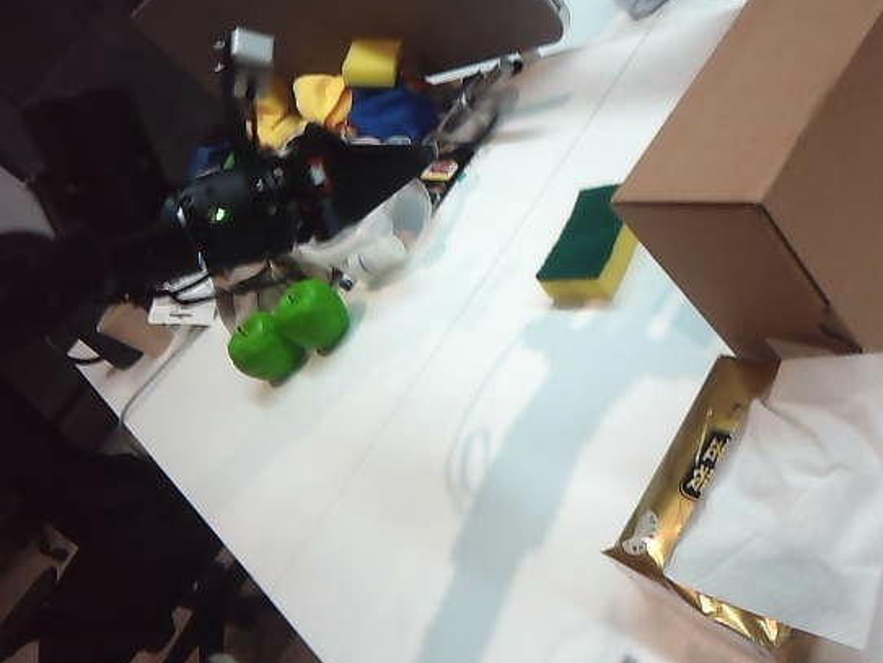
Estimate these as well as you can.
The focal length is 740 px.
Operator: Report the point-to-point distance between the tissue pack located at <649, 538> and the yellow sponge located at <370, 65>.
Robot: 90.5 centimetres
